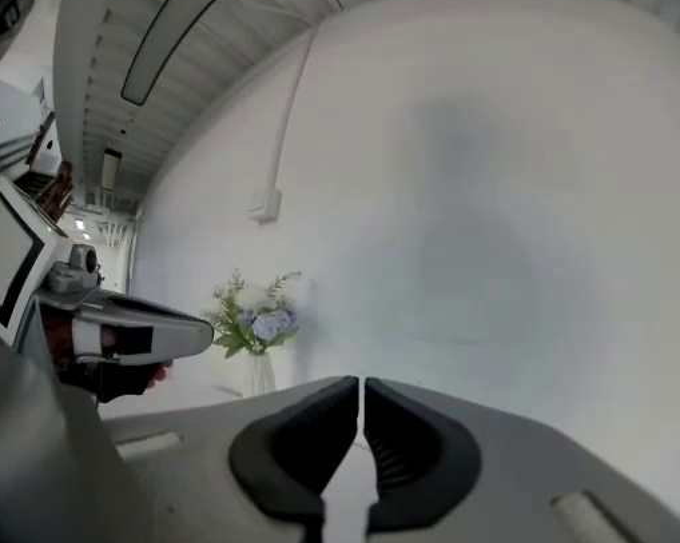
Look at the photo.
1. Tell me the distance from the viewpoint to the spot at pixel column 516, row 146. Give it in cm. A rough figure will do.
25 centimeters.
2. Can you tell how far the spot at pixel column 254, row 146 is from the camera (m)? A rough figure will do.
0.67 meters.
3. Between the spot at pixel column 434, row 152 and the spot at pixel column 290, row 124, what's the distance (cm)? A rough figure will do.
49 centimeters.
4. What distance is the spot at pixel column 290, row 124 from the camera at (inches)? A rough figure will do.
23 inches.
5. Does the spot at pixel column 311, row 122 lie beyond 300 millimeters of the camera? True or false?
True.
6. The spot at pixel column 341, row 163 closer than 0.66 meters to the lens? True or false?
True.
